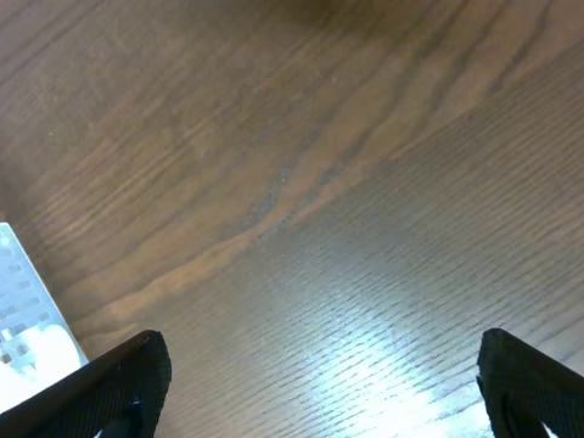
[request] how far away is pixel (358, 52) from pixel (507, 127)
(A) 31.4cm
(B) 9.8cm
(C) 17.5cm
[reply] B
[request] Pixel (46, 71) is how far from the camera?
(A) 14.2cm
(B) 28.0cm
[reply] B
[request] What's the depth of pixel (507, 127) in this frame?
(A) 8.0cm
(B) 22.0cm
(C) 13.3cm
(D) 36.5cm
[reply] B
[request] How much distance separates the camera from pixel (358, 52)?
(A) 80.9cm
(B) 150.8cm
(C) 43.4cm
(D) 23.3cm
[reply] D
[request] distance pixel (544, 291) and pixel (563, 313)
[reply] 1.8cm.
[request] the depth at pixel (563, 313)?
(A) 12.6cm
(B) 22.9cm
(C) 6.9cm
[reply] B
